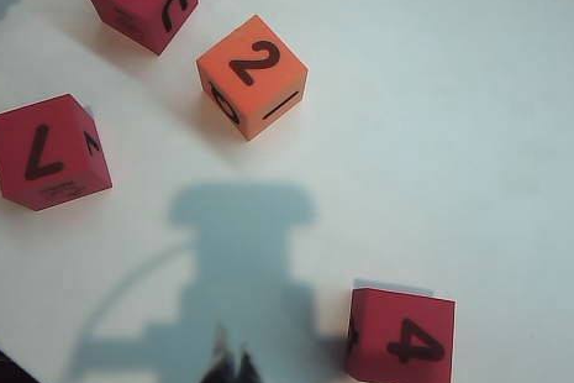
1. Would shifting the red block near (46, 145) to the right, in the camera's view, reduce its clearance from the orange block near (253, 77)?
yes
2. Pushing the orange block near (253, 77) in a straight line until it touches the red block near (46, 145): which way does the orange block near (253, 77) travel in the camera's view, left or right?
left
